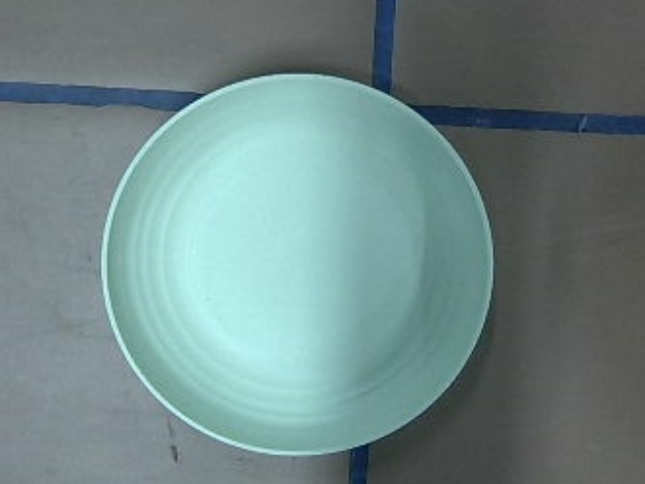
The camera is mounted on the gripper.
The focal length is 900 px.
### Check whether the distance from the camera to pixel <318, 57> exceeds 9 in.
Yes

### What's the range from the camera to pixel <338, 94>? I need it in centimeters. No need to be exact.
45

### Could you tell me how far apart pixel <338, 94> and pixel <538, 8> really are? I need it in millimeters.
115

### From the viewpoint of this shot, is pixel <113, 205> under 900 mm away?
Yes

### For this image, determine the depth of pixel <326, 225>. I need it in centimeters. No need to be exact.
48

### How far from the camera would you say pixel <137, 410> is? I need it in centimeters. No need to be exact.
50

